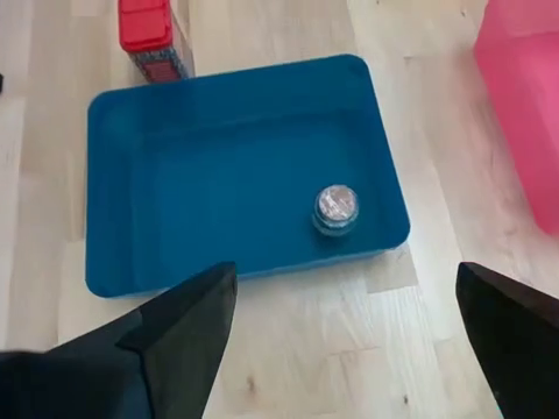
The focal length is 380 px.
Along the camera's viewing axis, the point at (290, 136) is 39.7 centimeters out.
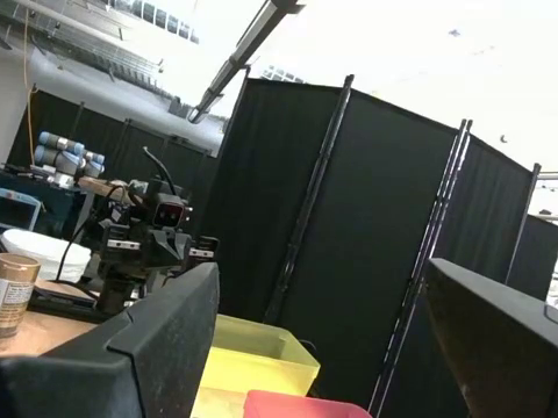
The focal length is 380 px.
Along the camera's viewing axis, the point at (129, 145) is 451.4 centimeters out.
